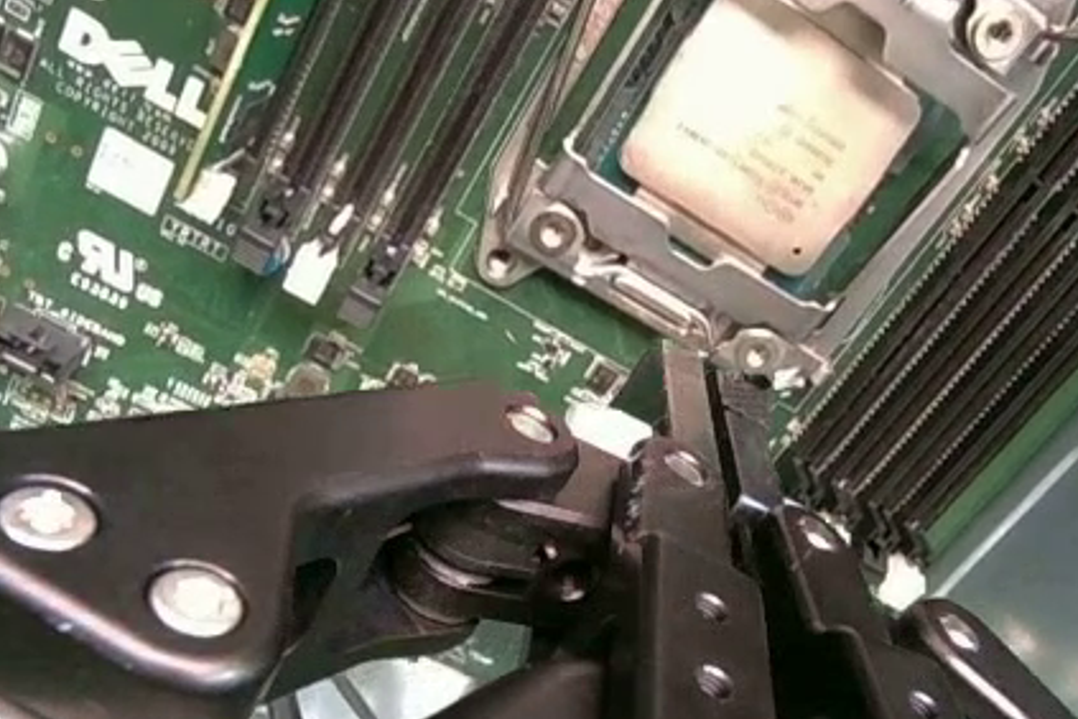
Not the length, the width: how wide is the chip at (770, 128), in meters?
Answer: 0.042 m.
